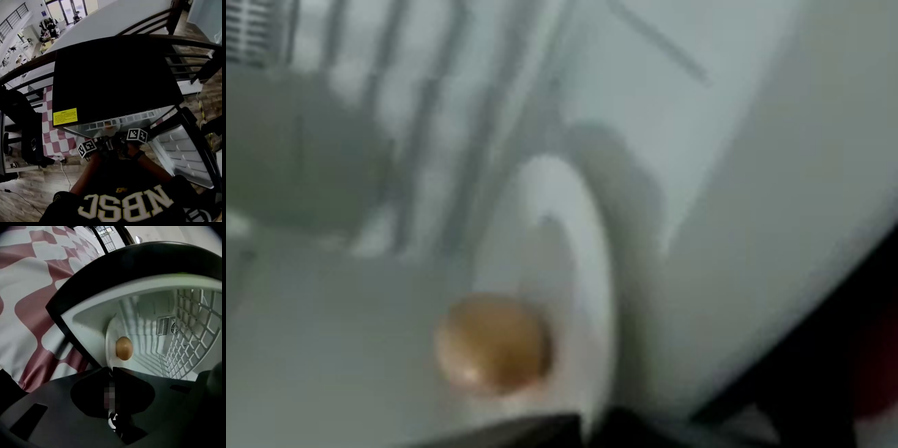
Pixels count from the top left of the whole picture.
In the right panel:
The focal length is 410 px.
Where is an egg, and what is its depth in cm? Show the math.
Pixel: (494, 343)
Endpoints: (494, 296), (494, 397)
Size in the image = 397 - 296 = 101 px
Physical size ≈ 4.1 cm
Depth = focal length · physical size / size in the image = 410 · 4.1 / 101 = 16.6 cm
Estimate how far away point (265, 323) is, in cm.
21.4
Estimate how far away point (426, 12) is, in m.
0.203
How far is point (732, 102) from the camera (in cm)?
10.1
